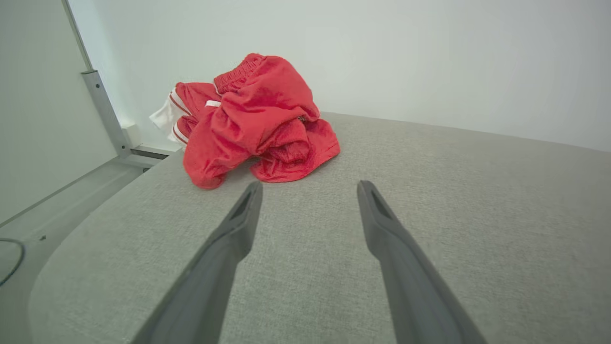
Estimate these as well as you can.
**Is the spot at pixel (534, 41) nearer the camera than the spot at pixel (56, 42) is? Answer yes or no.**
Yes.

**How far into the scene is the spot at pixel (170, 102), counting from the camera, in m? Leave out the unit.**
0.35

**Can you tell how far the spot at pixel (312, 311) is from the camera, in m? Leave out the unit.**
0.18

